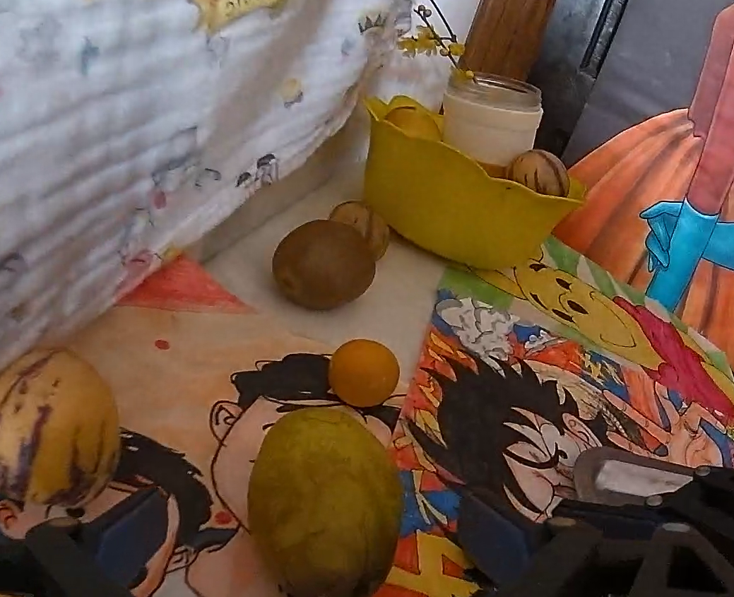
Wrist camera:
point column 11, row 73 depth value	8.8 cm.
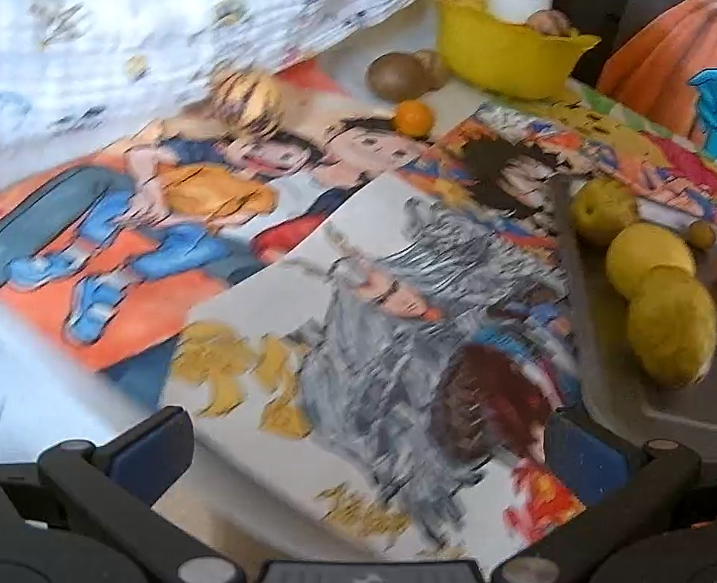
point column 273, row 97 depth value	36.2 cm.
